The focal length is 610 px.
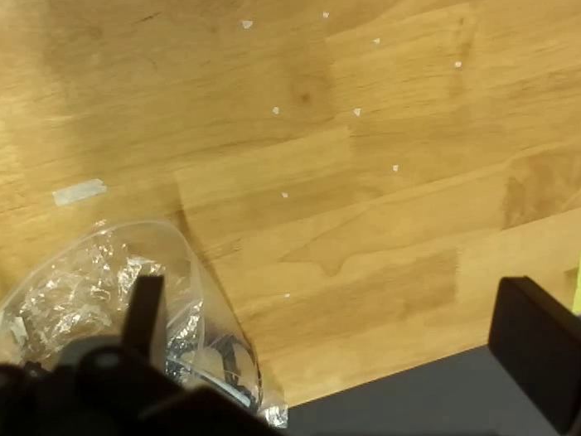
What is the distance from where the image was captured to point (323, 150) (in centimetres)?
52.3

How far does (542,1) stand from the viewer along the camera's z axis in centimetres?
53.2

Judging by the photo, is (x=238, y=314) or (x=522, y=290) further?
(x=238, y=314)

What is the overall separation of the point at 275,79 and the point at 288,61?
0.054 ft

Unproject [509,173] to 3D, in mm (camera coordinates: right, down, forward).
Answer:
(203, -41, 599)

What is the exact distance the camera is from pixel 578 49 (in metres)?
0.565

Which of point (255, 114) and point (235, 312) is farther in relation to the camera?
point (235, 312)

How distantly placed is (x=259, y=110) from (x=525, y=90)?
242mm

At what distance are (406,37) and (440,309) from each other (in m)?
0.285

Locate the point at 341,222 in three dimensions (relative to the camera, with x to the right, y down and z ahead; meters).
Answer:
(0.045, 0.004, 0.560)

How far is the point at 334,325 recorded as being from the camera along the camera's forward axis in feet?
2.002

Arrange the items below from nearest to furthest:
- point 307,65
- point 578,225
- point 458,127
1. point 307,65
2. point 458,127
3. point 578,225

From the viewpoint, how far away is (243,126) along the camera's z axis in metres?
0.490

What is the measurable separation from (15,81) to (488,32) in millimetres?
377

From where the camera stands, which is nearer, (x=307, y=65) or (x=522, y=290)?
(x=522, y=290)

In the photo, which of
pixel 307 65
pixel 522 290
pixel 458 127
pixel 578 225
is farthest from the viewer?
pixel 578 225

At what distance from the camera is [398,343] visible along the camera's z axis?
25.51 inches

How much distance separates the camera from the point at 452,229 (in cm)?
60.5

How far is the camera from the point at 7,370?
10.1 cm

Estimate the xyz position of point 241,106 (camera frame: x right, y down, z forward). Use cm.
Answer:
(-3.9, -8.8, 48.3)

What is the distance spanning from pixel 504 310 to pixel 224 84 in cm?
35.0

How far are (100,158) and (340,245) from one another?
0.232 meters

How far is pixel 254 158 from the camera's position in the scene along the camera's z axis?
505mm
